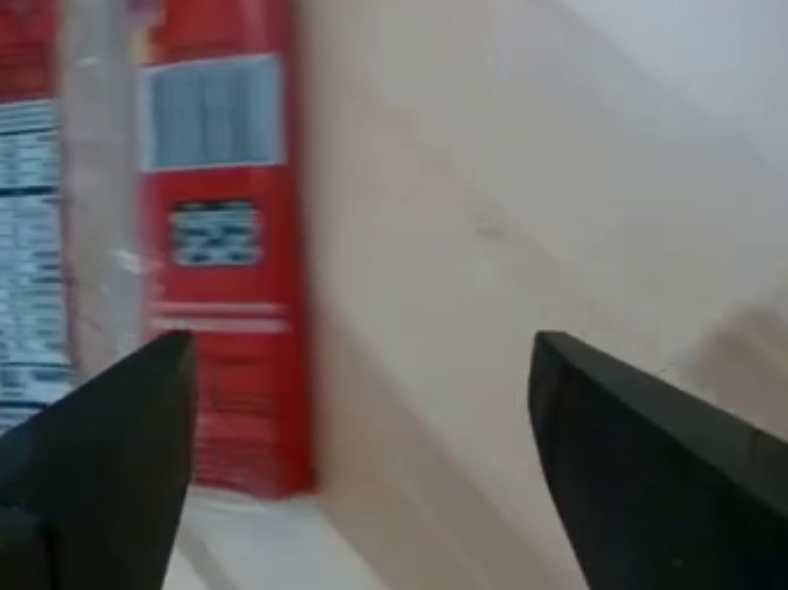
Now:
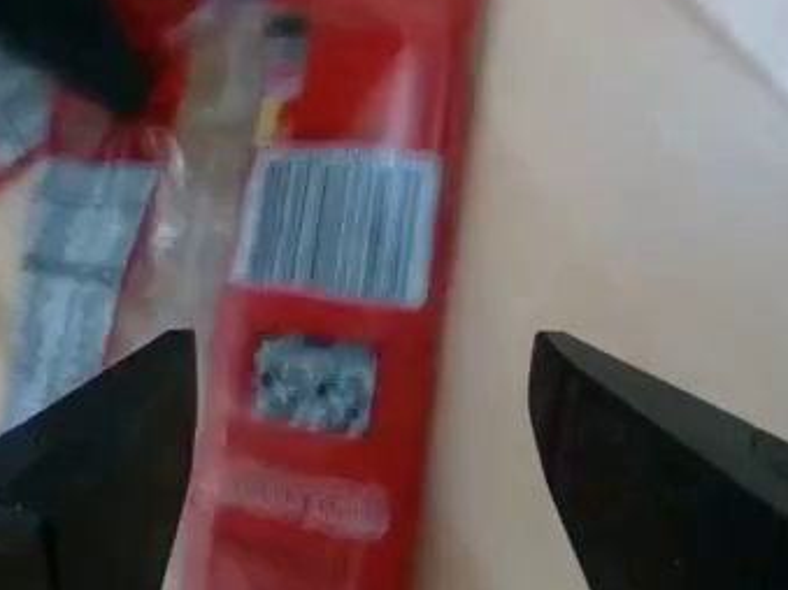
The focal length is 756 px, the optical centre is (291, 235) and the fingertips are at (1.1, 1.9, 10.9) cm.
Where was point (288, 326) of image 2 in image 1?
[189, 197]
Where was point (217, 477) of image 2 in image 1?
[159, 314]
